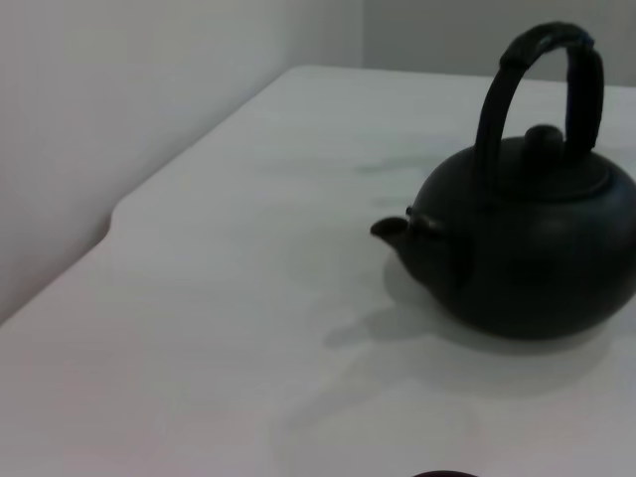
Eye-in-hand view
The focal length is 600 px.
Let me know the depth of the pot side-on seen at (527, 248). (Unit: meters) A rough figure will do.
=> 0.31 meters.
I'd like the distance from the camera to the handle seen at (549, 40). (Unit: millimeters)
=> 306 millimeters.
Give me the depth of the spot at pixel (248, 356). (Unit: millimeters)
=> 356 millimeters.
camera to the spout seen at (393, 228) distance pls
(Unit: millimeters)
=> 298 millimeters.
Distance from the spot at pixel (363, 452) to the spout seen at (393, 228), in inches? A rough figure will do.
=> 4 inches.
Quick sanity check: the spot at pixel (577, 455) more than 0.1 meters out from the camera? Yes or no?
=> Yes.
